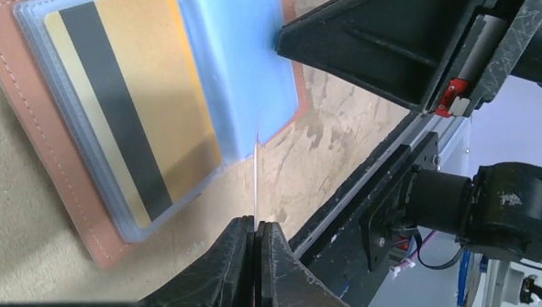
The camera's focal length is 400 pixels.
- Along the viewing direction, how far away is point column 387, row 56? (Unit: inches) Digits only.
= 7.6
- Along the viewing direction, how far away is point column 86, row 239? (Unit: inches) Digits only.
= 5.8
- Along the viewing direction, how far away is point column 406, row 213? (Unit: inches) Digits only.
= 16.2
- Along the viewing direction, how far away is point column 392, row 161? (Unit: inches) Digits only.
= 15.8
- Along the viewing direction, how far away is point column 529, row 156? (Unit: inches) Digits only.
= 24.5
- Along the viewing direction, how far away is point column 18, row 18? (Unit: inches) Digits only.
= 4.7
